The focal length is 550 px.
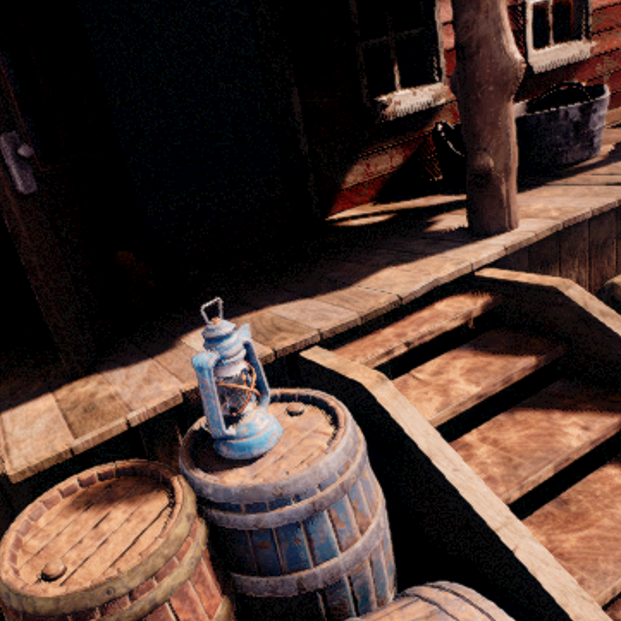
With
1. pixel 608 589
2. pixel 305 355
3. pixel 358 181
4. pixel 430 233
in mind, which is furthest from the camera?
pixel 358 181

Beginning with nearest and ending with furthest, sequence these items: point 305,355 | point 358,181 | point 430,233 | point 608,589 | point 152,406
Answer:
point 608,589 < point 152,406 < point 305,355 < point 430,233 < point 358,181

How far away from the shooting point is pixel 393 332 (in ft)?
9.35

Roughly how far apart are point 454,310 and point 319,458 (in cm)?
153

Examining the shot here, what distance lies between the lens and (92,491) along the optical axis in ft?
5.74

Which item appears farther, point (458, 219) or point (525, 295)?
point (458, 219)

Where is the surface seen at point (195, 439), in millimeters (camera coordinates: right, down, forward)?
(-423, 469, 1914)

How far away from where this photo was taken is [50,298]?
2532 mm

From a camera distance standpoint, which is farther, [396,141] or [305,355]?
[396,141]

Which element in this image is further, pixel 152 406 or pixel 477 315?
pixel 477 315

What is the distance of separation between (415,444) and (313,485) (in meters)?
0.61

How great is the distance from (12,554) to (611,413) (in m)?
2.41

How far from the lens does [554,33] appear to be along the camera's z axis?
26.6 feet

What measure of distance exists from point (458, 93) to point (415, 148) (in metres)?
2.07

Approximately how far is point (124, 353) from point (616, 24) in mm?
6388

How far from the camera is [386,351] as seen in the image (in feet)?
8.83

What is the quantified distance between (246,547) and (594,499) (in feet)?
4.77

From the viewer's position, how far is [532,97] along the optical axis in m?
6.09

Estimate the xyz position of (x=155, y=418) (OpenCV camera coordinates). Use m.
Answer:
(-0.69, 0.48, 2.33)

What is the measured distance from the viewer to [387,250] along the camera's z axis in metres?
3.66

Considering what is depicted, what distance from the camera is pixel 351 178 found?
5.04 metres

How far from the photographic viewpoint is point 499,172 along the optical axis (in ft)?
11.1

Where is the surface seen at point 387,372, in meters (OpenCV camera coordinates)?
(0.39, 0.35, 3.06)
